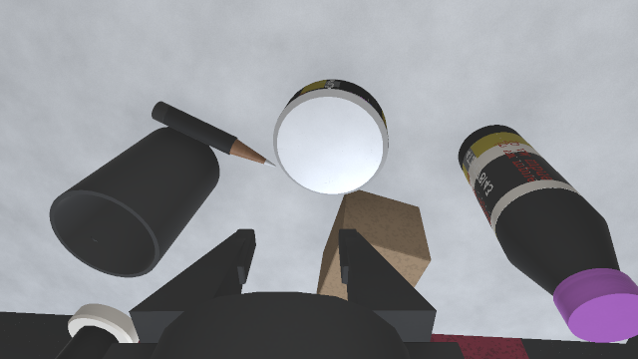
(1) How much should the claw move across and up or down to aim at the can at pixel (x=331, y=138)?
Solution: 1.8 cm right and 0.8 cm up should do it.
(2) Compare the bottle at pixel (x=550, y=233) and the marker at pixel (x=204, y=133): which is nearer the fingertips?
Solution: The bottle sits closer.
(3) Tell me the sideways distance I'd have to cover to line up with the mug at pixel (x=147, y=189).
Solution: Around 10.3 cm left.
